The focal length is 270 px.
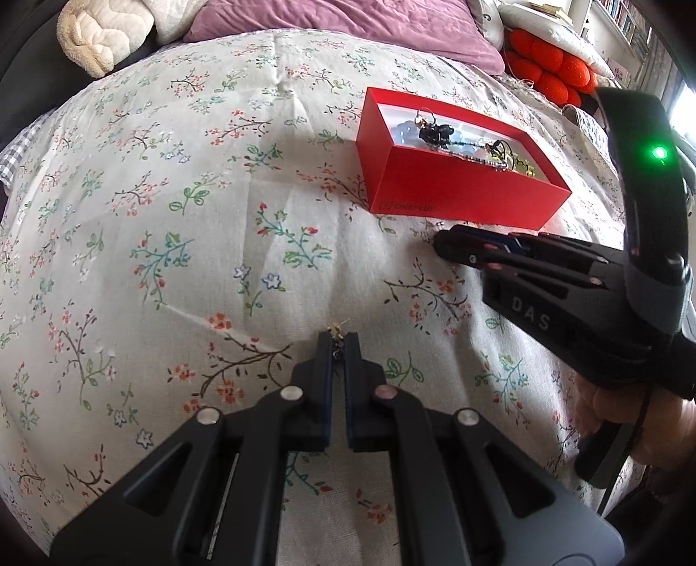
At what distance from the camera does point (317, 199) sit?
6.71 inches

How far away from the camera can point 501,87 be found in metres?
0.354

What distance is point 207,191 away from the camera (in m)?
0.161

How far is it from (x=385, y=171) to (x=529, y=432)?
18.1cm

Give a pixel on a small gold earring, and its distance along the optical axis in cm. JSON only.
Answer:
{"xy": [338, 332], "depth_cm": 12.8}

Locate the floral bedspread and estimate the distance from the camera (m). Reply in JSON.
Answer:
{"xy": [183, 227], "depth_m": 0.144}

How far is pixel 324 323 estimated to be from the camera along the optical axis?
0.129 meters

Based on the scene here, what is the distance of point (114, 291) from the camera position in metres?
0.118

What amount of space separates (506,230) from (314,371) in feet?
0.638

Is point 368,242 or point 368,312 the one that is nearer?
point 368,312

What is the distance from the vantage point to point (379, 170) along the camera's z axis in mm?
154

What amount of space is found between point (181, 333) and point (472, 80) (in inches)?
21.32

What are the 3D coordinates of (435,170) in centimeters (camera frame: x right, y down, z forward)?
(5.8, -6.1, 14.2)

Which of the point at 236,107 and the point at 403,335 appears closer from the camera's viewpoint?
the point at 403,335

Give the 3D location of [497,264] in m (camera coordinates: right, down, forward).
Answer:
(0.076, -0.005, 0.109)

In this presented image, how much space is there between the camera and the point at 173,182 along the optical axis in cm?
16.2

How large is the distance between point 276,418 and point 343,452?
0.055 metres

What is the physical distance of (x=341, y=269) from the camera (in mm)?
146

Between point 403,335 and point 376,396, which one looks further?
point 403,335
